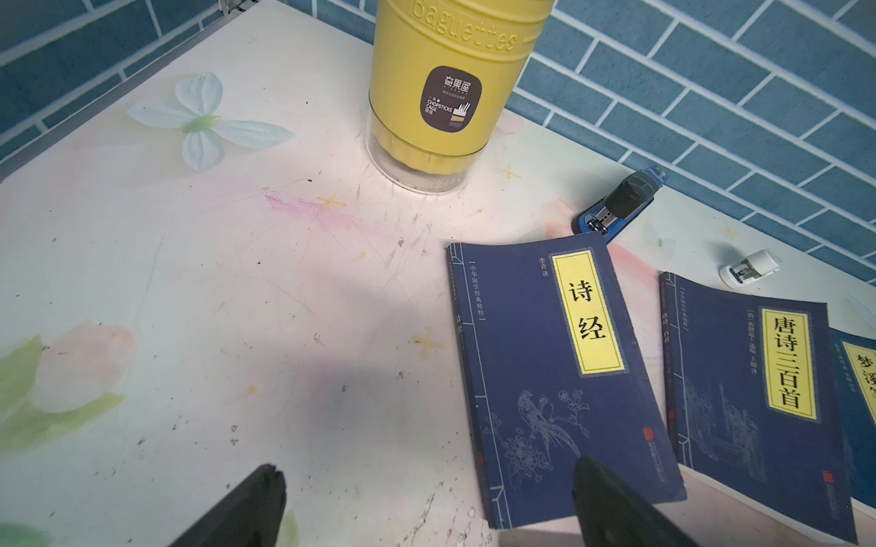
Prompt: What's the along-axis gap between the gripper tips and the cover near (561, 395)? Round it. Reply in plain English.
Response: The along-axis distance from the fingertips to the cover near (561, 395) works out to 10 centimetres.

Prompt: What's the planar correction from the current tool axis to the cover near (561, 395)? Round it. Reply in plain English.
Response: The sideways and vertical offset from the gripper's axis to the cover near (561, 395) is 9 centimetres right and 7 centimetres down.

